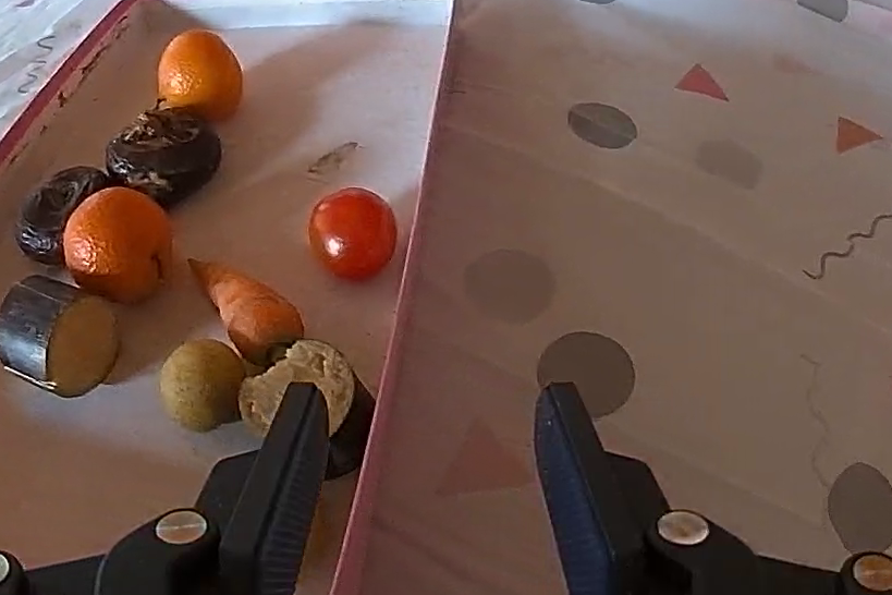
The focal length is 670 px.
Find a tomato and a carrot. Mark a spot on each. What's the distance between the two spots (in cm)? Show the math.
Tomato: pixel (352, 232), depth ≈ 21.3 cm
Carrot: pixel (251, 303), depth ≈ 19.8 cm
Gap in the image plane ≈ 3.6 cm
Depth gap = 21.3 − 19.8 = 1.5 cm
Total distance = √(gap in the image plane² + depth gap²) = √(3.6² + 1.5²) = 3.9 cm
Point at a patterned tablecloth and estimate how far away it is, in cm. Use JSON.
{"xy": [825, 170], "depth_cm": 26.4}
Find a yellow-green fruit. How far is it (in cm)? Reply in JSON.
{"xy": [202, 383], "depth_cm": 17.6}
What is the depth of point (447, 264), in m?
0.23
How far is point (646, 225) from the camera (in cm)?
24.2
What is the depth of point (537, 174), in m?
0.26
